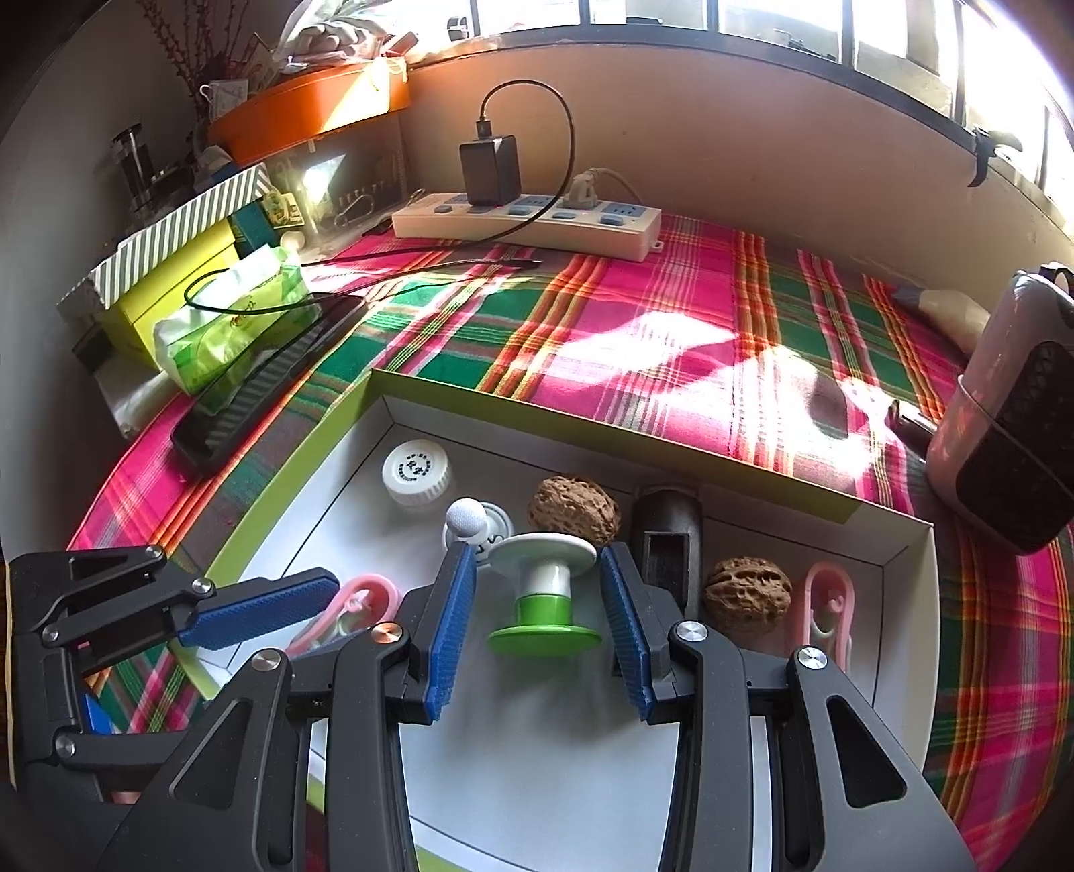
<question>How far should the white-and-green spool at pixel [546, 597] move left/right, up/down and forward/back, in the camera's frame, to reach where the white cap at pixel [417, 470] is? (Unit: cm) Positive means right and down and forward.</question>
<answer>[-5, -3, +4]</answer>
<question>Where the white-and-green spool at pixel [546, 597] currently is, that's where the white knob at pixel [470, 524] should go; what's the move in the camera's left/right, up/down and forward/back directions? (Unit: cm) Count right and down and forward as positive.</question>
<answer>[+2, +2, -1]</answer>
<question>Considering the gripper fingers open to 6.4 cm, is the white cap at pixel [417, 470] narrow enough to fit between them?</question>
<answer>Yes</answer>
